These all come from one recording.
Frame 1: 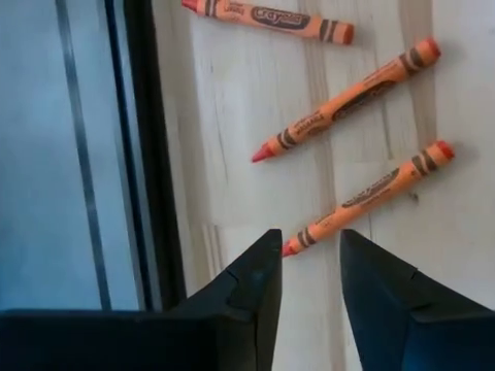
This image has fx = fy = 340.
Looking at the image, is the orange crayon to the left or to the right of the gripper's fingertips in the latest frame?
Right
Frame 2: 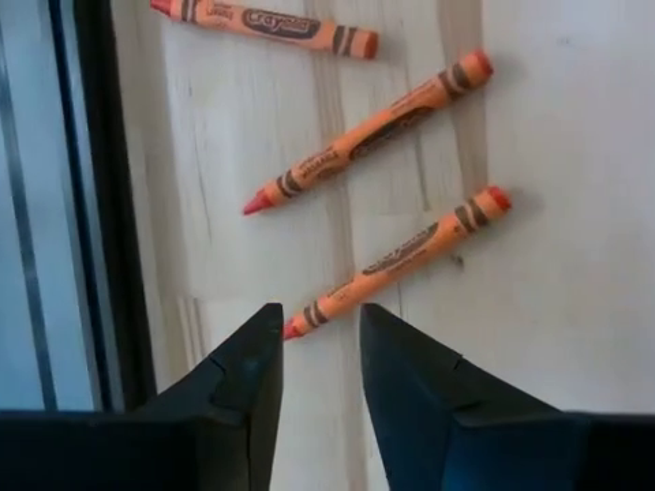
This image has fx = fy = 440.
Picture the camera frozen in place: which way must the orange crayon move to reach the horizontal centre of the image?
Left
